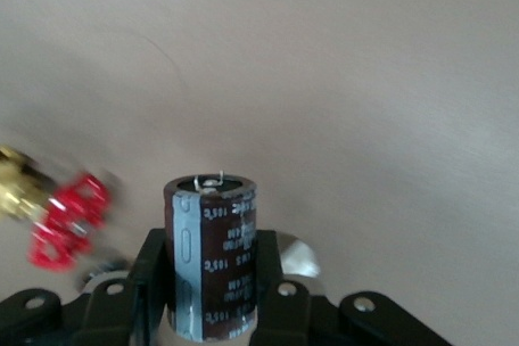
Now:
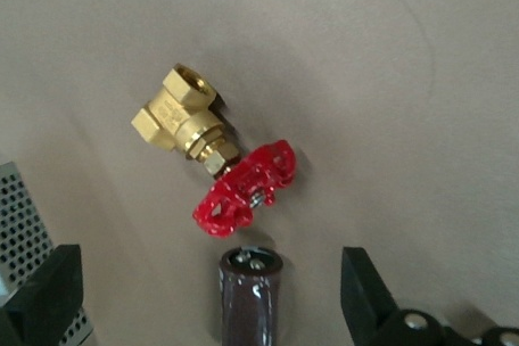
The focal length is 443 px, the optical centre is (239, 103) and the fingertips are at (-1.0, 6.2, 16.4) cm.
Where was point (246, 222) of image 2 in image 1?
[85, 248]
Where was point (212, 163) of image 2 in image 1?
[36, 216]
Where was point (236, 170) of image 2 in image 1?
[52, 215]
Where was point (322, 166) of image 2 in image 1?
[131, 177]
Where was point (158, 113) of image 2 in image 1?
out of view
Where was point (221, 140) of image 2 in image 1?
[39, 193]
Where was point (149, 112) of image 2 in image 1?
out of view
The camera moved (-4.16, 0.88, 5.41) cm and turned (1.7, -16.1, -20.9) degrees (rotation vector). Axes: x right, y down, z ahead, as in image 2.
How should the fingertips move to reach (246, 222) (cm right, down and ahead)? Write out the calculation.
In image 1: (85, 248)
Lens distortion: small
Without the rotation = (85, 248) rotated by (-1.7, 16.1, 20.9) degrees = (171, 213)
Disparity in x = 171 − 246 = -75 px
Pixels from centre = 171 − 239 = -68 px
Depth = (focal length × move right − pixels from centre × move ahead) ÷ disparity = (443 × (-4.16) − (-68) × 5.41) ÷ (-75) = (-1842.88 − (-367.88)) ÷ (-75) = -1475 ÷ (-75) = 19.7 cm
Right of the camera = (x − centre x) × depth ÷ focal length = (246 − 239) × 19.7 ÷ 443 = 0.3 cm
Down from the camera = (y − centre y) × depth ÷ focal length = (222 − 103) × 19.7 ÷ 443 = 5.3 cm
Offset = (right, down, depth) − fingertips = (0.3, 5.3, 19.7) − (-1.0, 6.2, 16.4) = (1.3, -0.9, 3.3) cm
Between the fingers? no
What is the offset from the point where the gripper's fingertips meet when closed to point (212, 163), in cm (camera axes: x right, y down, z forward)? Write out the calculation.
In image 1: (36, 216)
Lens distortion: small
Without the rotation = (36, 216) rotated by (-1.7, 16.1, 20.9) degrees = (144, 167)
Disparity in x = 144 − 212 = -68 px
Pixels from centre = 144 − 239 = -95 px
Depth = (focal length × move right − pixels from centre × move ahead) ÷ disparity = (443 × (-4.16) − (-95) × 5.41) ÷ (-68) = (-1842.88 − (-513.95)) ÷ (-68) = -1328.93 ÷ (-68) = 19.5 cm
Right of the camera = (x − centre x) × depth ÷ focal length = (212 − 239) × 19.5 ÷ 443 = -1.2 cm
Down from the camera = (y − centre y) × depth ÷ focal length = (163 − 103) × 19.5 ÷ 443 = 2.6 cm
Offset = (right, down, depth) − fingertips = (-1.2, 2.6, 19.5) − (-1.0, 6.2, 16.4) = (-0.2, -3.6, 3.1) cm
Between the fingers? no
